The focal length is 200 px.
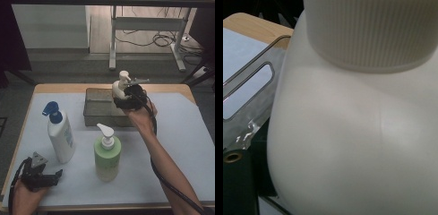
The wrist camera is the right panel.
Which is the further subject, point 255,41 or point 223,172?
point 255,41

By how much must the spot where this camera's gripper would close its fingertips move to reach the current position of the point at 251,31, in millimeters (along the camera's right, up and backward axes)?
(-180, 167, -303)

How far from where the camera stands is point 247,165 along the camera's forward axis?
0.237ft

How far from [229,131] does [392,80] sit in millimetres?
215

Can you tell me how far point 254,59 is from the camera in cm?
21.8

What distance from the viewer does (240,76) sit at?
0.21m

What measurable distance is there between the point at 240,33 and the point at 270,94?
0.748 feet

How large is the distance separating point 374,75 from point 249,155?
0.06 metres

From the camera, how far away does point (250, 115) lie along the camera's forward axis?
0.25 metres

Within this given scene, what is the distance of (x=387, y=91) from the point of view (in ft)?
0.21

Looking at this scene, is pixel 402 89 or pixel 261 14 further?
pixel 261 14

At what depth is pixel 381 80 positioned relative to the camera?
0.07 m

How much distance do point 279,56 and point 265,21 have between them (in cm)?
24.5

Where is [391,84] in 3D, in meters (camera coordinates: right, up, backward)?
(0.021, 0.008, -0.067)

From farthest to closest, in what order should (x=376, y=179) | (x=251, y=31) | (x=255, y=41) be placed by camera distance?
(x=251, y=31) > (x=255, y=41) > (x=376, y=179)

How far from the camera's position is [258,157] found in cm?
8.1

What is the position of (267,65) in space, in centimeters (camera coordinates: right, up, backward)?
(-10.3, 6.8, -31.9)

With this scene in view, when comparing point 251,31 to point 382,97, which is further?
point 251,31

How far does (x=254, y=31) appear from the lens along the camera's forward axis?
41.5 cm

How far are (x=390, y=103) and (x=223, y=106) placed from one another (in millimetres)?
272

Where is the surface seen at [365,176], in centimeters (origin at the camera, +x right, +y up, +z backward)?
(1.0, -2.0, -5.7)

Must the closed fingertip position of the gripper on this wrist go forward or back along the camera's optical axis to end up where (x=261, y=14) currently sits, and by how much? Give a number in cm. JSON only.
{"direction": "forward", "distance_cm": 126.6}

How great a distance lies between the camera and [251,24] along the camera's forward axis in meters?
0.43

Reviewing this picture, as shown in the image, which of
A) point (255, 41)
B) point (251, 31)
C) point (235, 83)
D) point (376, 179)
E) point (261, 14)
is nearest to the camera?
point (376, 179)

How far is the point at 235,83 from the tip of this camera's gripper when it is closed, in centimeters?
15.1

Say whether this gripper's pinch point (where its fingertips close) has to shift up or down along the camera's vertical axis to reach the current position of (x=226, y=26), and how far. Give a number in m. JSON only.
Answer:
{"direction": "up", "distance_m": 0.185}
